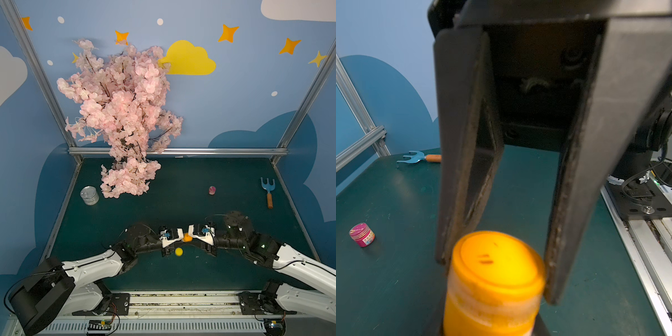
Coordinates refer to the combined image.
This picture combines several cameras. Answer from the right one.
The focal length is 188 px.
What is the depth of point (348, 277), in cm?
32.3
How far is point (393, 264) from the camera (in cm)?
32.1
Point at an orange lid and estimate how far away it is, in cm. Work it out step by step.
Location: (497, 261)
Edge pixels: (497, 232), (498, 299)
Size in the image = sqrt((498 - 497)**2 + (299 - 232)**2) = 67 px
Actual size ~ 2.3 cm
Depth = focal length * actual size / size in the image = 188 * 2.3 / 67 = 6.5 cm
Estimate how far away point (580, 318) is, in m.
0.211
